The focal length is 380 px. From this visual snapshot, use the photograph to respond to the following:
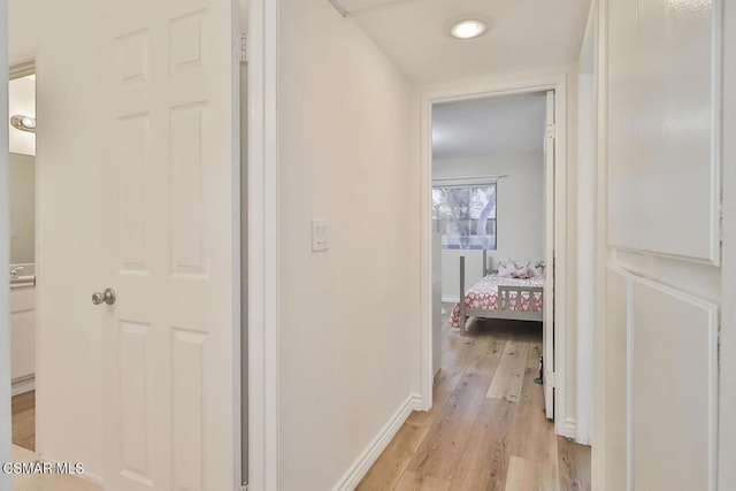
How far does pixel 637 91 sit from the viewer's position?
80cm

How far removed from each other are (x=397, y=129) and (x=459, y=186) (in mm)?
4292

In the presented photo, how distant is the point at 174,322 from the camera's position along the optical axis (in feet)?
4.60

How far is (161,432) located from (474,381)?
241 centimetres

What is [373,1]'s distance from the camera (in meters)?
1.67

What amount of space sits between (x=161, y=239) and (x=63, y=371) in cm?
111

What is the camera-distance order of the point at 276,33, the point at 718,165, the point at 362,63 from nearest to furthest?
the point at 718,165 → the point at 276,33 → the point at 362,63

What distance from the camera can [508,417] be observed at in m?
2.49

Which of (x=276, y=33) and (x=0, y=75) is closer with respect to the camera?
(x=0, y=75)

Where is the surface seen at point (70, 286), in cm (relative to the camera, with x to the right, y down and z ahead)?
(-147, 20, 188)

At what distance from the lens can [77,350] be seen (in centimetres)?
187

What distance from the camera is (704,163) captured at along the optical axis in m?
0.49

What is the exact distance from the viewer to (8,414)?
0.55 m

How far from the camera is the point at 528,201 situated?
6.00 meters

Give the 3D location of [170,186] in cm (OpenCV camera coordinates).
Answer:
(-72, -21, 140)

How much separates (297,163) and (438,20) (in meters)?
1.07

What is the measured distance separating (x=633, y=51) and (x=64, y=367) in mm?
2572

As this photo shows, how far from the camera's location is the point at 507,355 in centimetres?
378

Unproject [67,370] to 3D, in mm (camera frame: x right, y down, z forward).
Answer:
(-1493, 622, 1895)

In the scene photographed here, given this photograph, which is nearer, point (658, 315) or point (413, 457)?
point (658, 315)

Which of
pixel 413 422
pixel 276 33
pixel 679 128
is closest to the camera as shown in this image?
pixel 679 128

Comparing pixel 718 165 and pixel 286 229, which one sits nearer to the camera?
pixel 718 165

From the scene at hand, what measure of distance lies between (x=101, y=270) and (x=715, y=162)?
6.47ft
